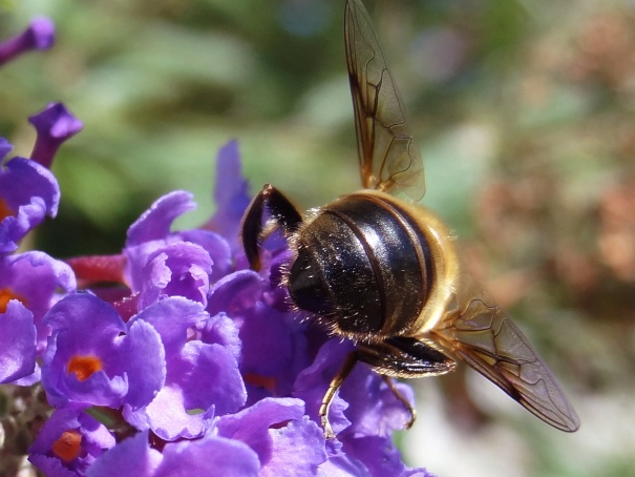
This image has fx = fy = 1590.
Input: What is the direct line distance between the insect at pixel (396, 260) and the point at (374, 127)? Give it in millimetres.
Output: About 15 millimeters apart.
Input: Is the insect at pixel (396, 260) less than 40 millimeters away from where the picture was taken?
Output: No
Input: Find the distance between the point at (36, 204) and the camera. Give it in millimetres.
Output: Depth: 81 millimeters.
